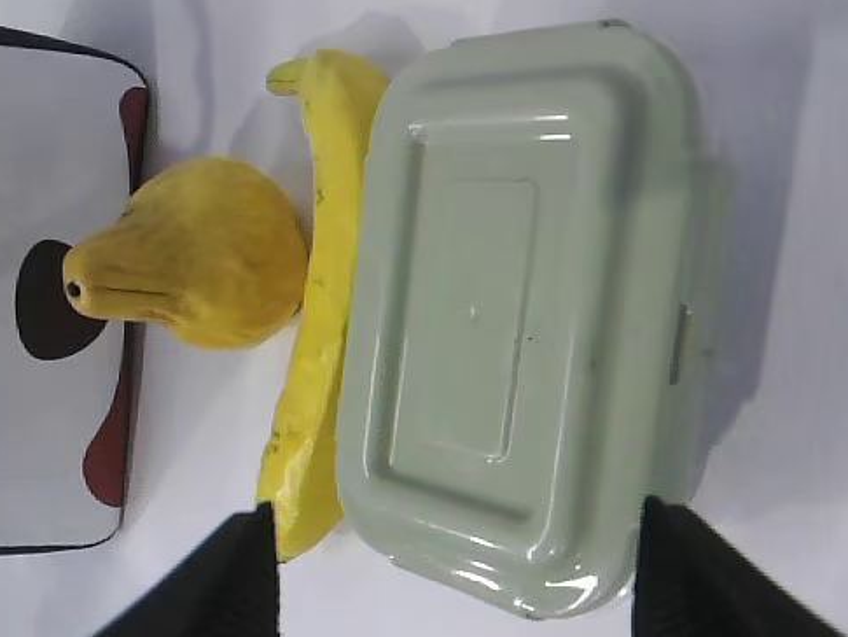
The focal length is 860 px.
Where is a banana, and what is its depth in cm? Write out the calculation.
Pixel: (319, 324)
Endpoints: (315, 545), (328, 49)
Apparent size = sqrt((328 - 315)^2 + (545 - 49)^2) = 496 px
Physical size ≈ 18.4 cm
Distance from the camera = focal length * physical size / apparent size = 860 * 18.4 / 496 = 31.9 cm
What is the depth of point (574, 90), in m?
0.202
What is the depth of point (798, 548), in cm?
23.0
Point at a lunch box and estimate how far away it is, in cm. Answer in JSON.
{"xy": [518, 307], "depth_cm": 21.4}
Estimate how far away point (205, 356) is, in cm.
40.3
